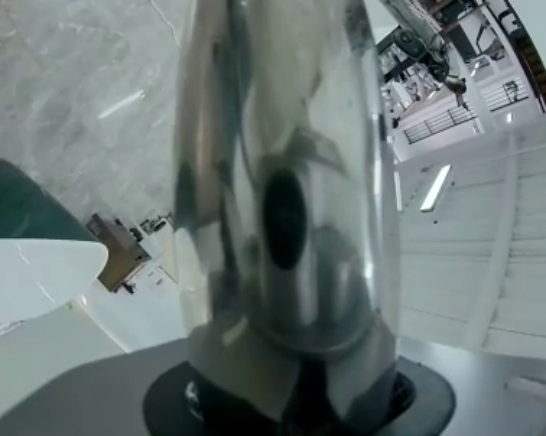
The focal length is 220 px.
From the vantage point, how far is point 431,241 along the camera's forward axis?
2.419 m

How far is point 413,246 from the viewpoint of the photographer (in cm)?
261.3

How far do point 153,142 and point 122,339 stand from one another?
6.341 feet

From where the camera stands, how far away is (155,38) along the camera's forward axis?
0.882m

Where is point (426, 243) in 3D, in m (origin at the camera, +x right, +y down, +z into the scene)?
(2.039, 0.339, 2.468)

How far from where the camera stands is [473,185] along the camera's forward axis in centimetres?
251.1

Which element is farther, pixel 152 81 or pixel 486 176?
pixel 486 176

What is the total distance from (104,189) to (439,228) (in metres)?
4.019

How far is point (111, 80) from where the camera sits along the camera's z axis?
3.063ft

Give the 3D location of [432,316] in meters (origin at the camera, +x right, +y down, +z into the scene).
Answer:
(1.502, 0.956, 1.641)

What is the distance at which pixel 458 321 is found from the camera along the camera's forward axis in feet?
4.586

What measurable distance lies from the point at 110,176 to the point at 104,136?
650mm

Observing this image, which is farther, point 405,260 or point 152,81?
point 405,260

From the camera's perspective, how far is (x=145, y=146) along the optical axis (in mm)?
1853

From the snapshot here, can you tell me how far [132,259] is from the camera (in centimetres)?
226.6

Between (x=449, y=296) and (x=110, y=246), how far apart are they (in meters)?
3.611

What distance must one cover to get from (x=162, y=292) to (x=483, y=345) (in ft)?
13.686

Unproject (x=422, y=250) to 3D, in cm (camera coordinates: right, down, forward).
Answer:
(193.1, 42.6, 242.0)

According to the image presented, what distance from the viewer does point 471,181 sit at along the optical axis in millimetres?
2581

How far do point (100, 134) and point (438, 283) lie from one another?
3251 millimetres
